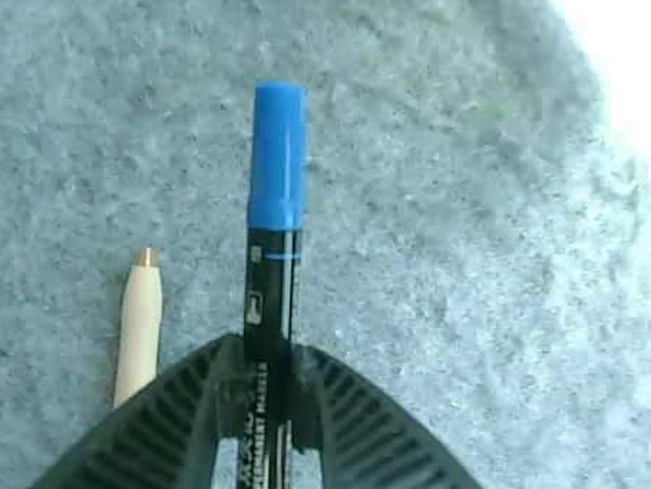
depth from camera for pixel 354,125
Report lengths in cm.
20.0
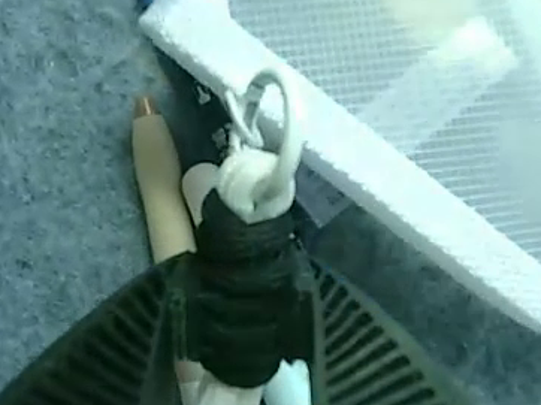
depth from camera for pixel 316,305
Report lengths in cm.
11.0
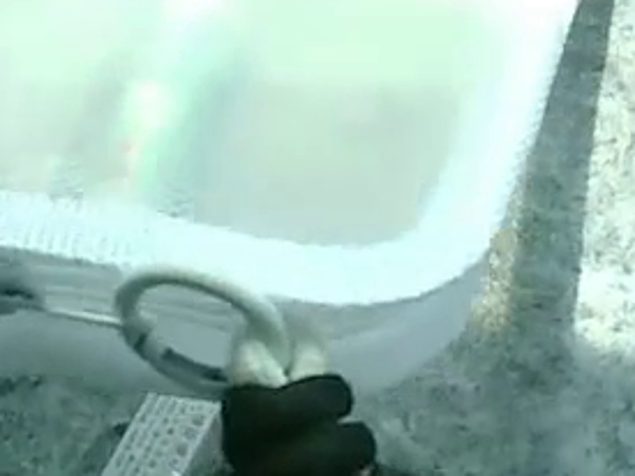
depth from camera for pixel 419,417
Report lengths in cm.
21.1
